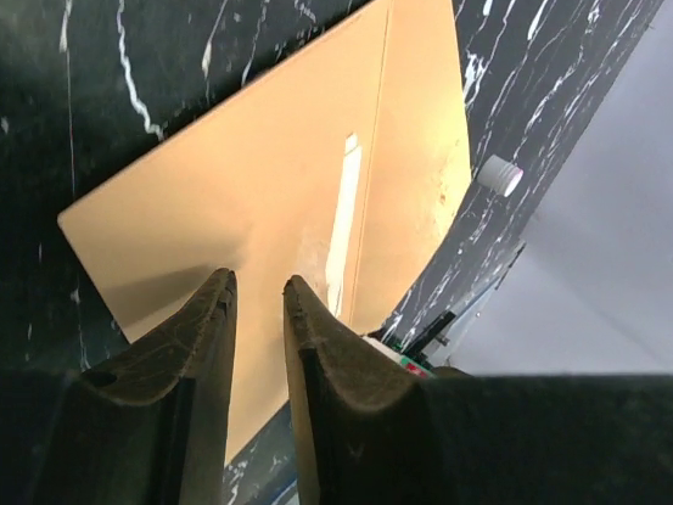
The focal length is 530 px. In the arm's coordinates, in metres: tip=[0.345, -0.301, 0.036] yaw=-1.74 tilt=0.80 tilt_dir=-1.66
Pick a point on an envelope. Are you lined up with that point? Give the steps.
Envelope: pixel (308, 183)
Going straight down, the gripper lands at: (223, 253)
Error right in the picture ≈ 0.038 m
Error up in the picture ≈ 0.004 m
Picture right, in the arm's axes = (cos(yaw), sin(yaw)) = (cos(-1.74), sin(-1.74)) = (-0.168, -0.986)
Picture up, in the arm's axes = (-sin(yaw), cos(yaw)) = (0.986, -0.168)
Move = error right × picture right + error up × picture up = 0.038 × (-0.168, -0.986) + 0.004 × (0.986, -0.168) = (-0.002, -0.038) m
Goal = tip + move = (0.345, -0.301) + (-0.002, -0.038) = (0.343, -0.339) m
Length of the move = √((-0.002)² + (-0.038)²) = 0.038 m
Lined up (within 0.02 m)? 0.038 ≥ 0.02, so no
